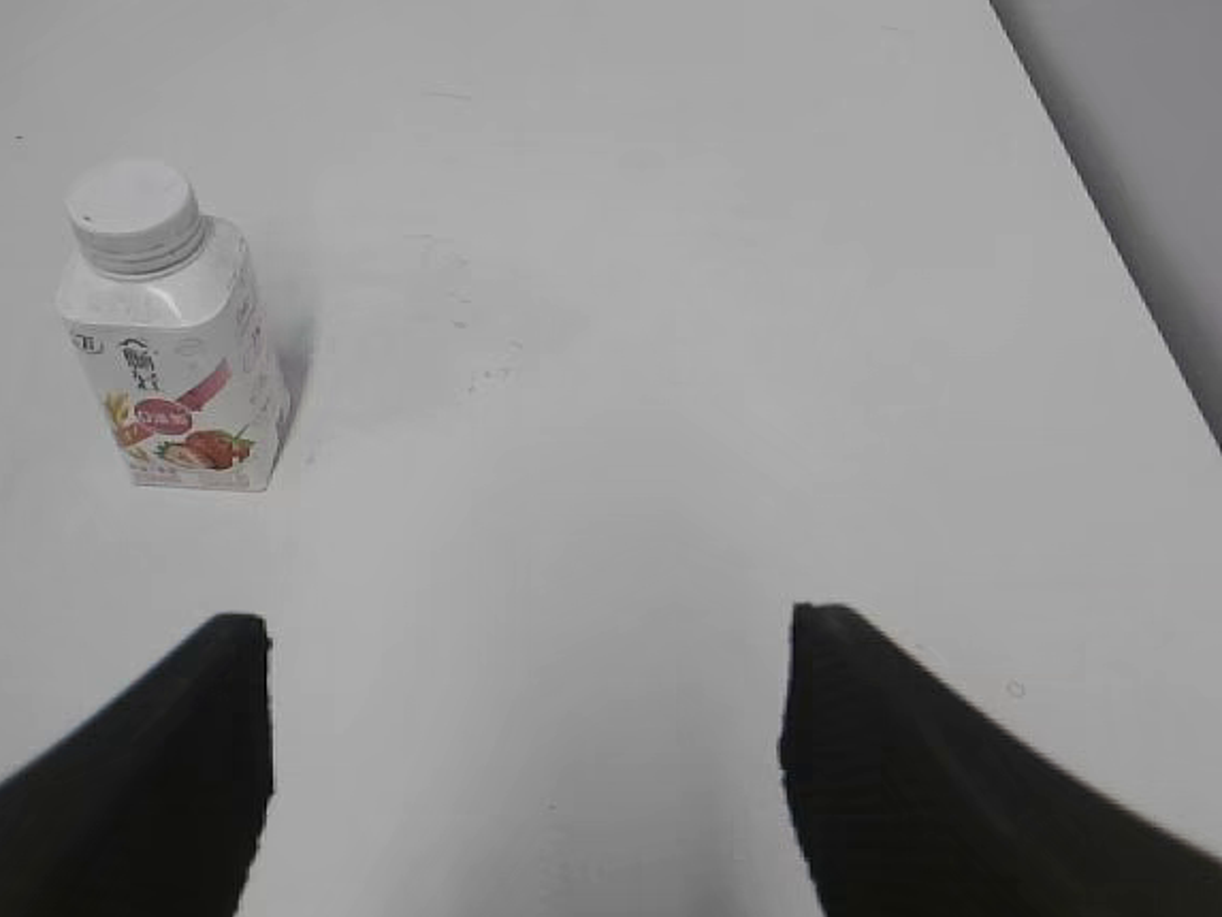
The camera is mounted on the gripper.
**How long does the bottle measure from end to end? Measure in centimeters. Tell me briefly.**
Somewhere around 12.6 cm.

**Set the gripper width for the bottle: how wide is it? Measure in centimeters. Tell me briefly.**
Around 6.1 cm, I'd say.

